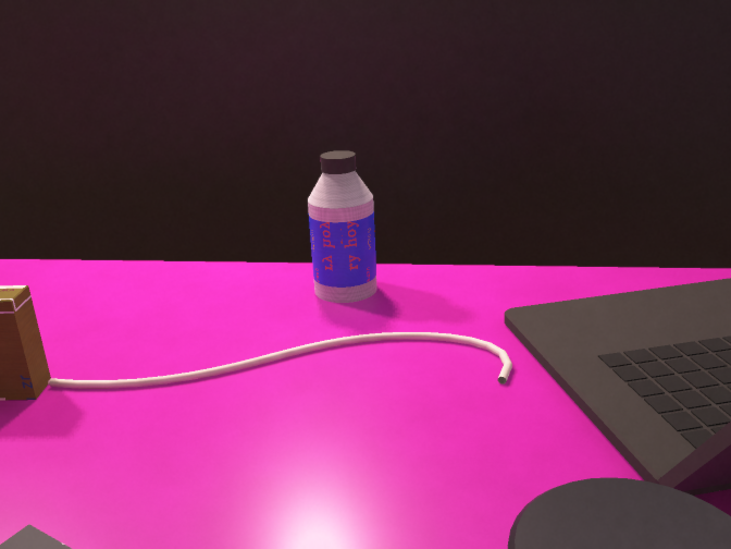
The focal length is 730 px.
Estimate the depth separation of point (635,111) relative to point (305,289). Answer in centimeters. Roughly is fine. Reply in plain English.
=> 21cm farther.
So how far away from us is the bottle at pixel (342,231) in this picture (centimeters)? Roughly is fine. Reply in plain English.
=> Roughly 62cm.
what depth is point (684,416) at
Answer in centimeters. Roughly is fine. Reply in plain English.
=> I'd say 45cm.
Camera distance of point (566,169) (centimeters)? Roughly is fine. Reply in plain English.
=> About 93cm.
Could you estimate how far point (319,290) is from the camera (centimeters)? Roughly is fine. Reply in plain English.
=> Point (319,290) sits about 66cm away.
